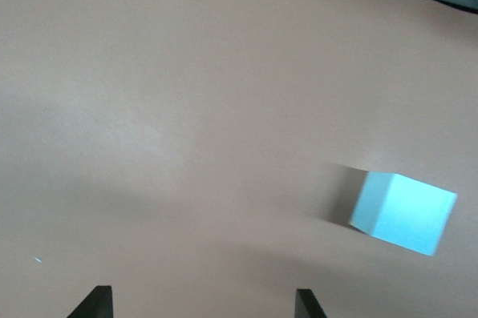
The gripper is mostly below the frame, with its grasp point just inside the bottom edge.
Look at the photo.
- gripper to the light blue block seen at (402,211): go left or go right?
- The light blue block seen at (402,211)? right.
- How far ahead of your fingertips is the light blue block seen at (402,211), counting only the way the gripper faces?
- 12.0 cm ahead.
